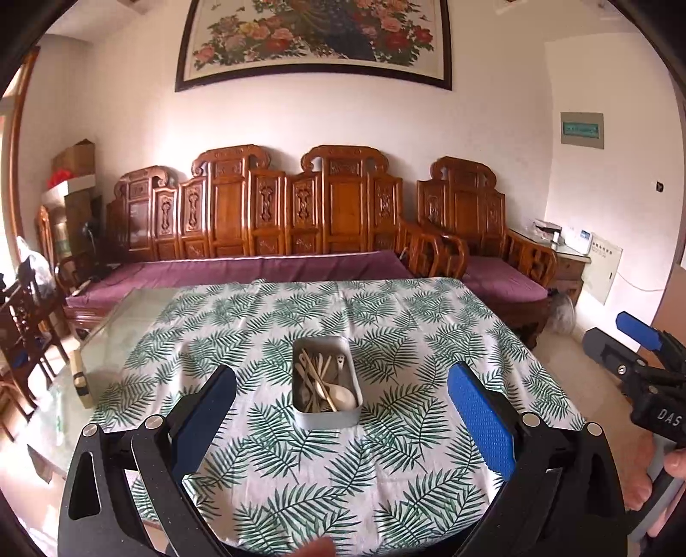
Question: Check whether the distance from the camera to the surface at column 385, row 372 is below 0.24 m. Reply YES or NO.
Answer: NO

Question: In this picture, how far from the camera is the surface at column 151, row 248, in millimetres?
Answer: 1417 mm

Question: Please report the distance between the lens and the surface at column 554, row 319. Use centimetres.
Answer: 143.0 cm

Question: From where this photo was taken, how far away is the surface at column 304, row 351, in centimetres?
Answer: 57.2 cm

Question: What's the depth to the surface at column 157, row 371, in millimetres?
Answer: 497 mm

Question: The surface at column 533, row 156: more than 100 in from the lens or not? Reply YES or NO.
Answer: NO

